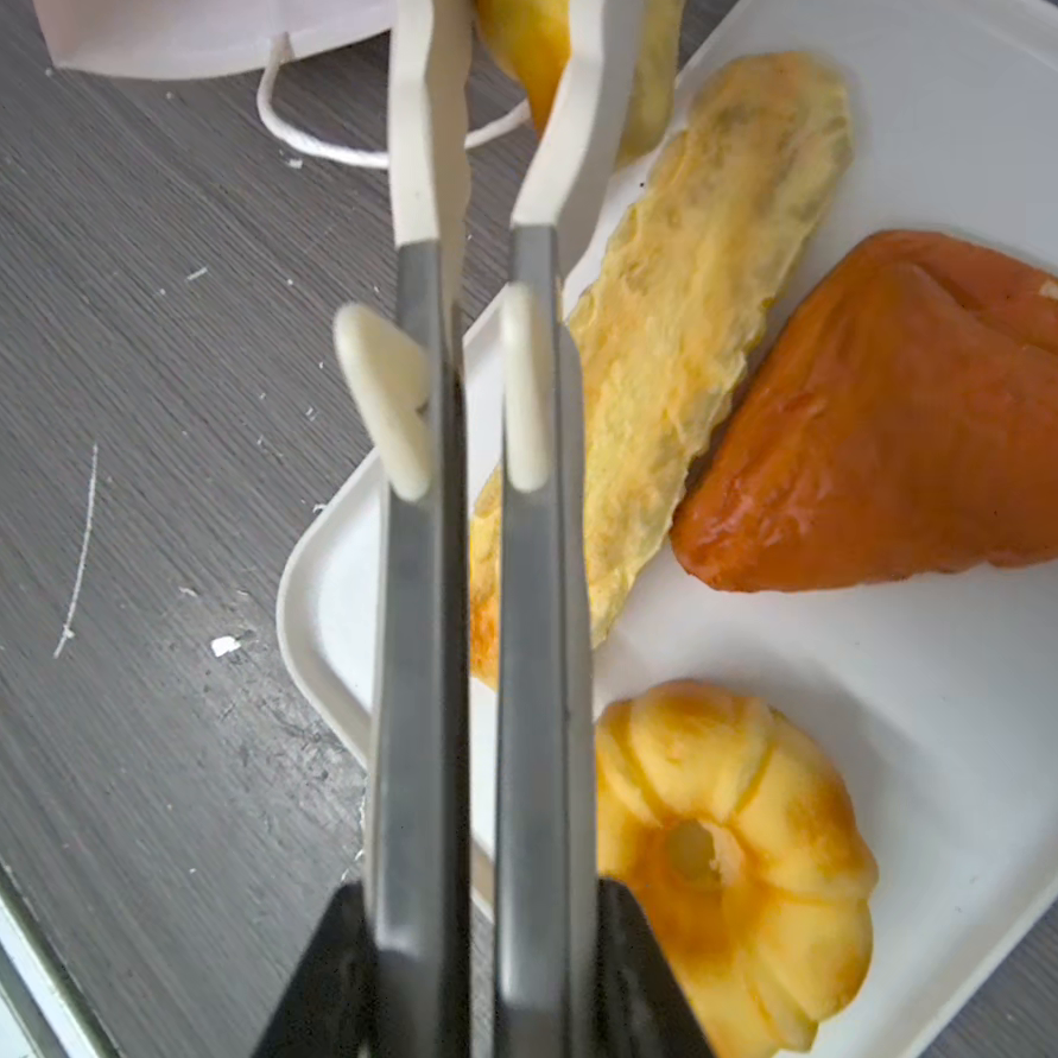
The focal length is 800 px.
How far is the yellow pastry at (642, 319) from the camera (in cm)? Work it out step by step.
True size ≈ 5.1 cm
Endpoints: (587, 292), (743, 369)
Size in pixels = √((743 − 587)² + (369 − 292)²) = 174 px
Distance from the camera = focal length × true size ÷ size in pixels = 800 × 5.1 ÷ 174 = 23.4 cm
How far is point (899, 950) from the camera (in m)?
0.22
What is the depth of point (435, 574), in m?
0.09
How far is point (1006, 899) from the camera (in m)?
0.21
